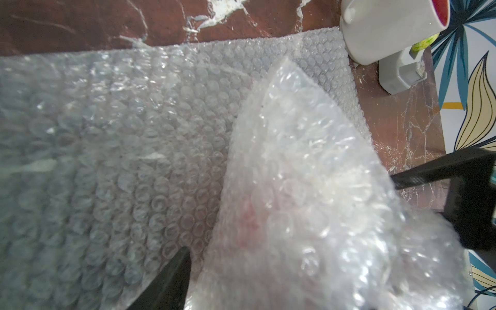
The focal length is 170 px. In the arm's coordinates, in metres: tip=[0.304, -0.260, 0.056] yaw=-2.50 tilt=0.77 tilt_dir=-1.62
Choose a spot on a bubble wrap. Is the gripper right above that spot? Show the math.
Bubble wrap: at (116, 123)
Going straight down, the gripper lands at: (219, 231)
Offset right in the picture ≈ -0.065 m
Offset up in the picture ≈ 0.068 m
Picture right, in the arm's axes = (cos(yaw), sin(yaw)) = (cos(-2.50), sin(-2.50)) = (-0.801, -0.598)
Picture up, in the arm's axes = (-sin(yaw), cos(yaw)) = (0.598, -0.801)
Move = offset right × picture right + offset up × picture up = -0.065 × (-0.801, -0.598) + 0.068 × (0.598, -0.801) = (0.093, -0.016) m
Goal = tip + move = (0.304, -0.260) + (0.093, -0.016) = (0.397, -0.276) m
Distance to move = √(0.093² + (-0.016)²) = 0.094 m
Lined up (within 0.02 m)? 0.094 ≥ 0.02, so no
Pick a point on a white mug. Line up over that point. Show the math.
White mug: at (383, 26)
Going straight down, the gripper lands at: (219, 231)
Offset right in the picture ≈ 0.170 m
Offset up in the picture ≈ 0.191 m
Picture right, in the arm's axes = (cos(yaw), sin(yaw)) = (cos(-2.50), sin(-2.50)) = (-0.801, -0.598)
Picture up, in the arm's axes = (-sin(yaw), cos(yaw)) = (0.598, -0.801)
Move = offset right × picture right + offset up × picture up = 0.170 × (-0.801, -0.598) + 0.191 × (0.598, -0.801) = (-0.022, -0.255) m
Goal = tip + move = (0.304, -0.260) + (-0.022, -0.255) = (0.282, -0.515) m
Distance to move = √((-0.022)² + (-0.255)²) = 0.256 m
Lined up to begin with (within 0.02 m)? 0.256 ≥ 0.02, so no
